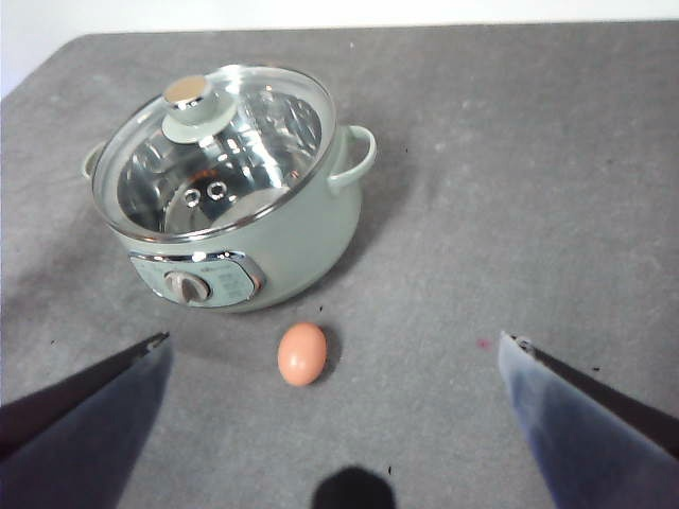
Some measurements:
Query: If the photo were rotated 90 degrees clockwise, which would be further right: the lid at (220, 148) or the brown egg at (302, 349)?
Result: the lid
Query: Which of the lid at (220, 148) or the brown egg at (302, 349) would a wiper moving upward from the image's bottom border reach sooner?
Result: the brown egg
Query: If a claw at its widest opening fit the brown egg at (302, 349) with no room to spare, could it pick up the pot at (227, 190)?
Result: no
